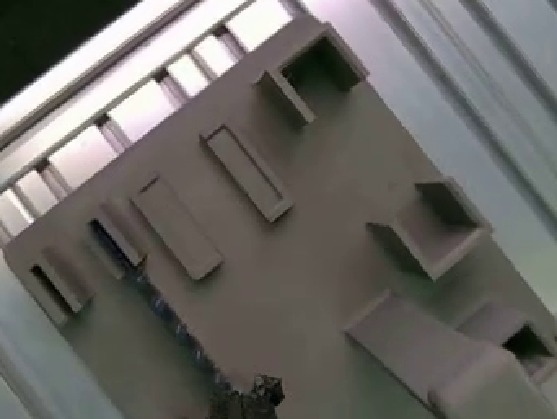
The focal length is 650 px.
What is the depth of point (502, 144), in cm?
34.8
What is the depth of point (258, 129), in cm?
33.9
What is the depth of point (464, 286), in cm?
33.7
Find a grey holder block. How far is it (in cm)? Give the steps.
Location: (471, 382)
Endpoints: (425, 401), (482, 341)
Span in the image = sqrt((482 - 425)^2 + (401 - 341)^2) = 83 px
Physical span ≈ 2.8 cm
Distance = focal length * physical span / span in the image = 650 * 2.8 / 83 = 21.9 cm
